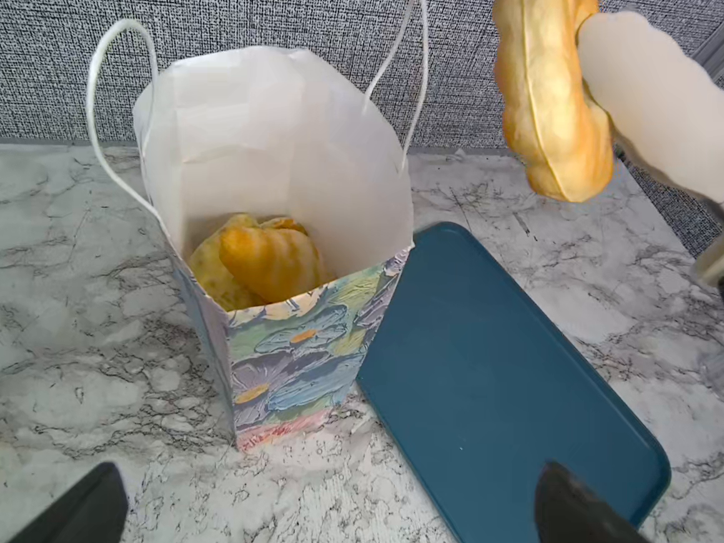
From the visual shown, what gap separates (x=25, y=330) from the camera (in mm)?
416

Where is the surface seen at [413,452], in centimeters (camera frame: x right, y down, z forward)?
(5.0, 17.4, 45.1)

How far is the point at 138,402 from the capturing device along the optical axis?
16.17 inches

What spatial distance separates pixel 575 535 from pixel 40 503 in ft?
1.447

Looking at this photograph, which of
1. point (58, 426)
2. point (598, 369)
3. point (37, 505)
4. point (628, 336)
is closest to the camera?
point (37, 505)

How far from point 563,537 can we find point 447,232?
559 millimetres

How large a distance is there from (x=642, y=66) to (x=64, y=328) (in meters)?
0.519

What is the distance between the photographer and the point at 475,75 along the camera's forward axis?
0.679 m

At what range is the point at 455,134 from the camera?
0.752 metres

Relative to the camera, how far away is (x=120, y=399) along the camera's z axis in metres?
0.408

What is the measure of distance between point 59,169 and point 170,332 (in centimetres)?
28.6

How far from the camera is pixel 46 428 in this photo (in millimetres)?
379

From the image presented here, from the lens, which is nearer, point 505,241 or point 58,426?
point 58,426

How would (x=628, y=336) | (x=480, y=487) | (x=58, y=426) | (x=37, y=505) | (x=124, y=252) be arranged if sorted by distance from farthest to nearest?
(x=628, y=336) > (x=124, y=252) > (x=480, y=487) > (x=58, y=426) > (x=37, y=505)

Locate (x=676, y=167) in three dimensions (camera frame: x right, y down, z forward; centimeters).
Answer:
(13.3, -4.2, 18.9)

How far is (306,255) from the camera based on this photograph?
35.4cm

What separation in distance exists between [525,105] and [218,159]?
29.5 centimetres

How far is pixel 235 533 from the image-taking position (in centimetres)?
38.0

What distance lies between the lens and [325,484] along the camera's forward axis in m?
0.420

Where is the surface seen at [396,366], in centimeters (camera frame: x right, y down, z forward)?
(3.8, 10.1, 49.5)

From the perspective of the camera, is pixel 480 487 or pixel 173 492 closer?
pixel 173 492

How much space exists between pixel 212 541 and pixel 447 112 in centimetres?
65.0
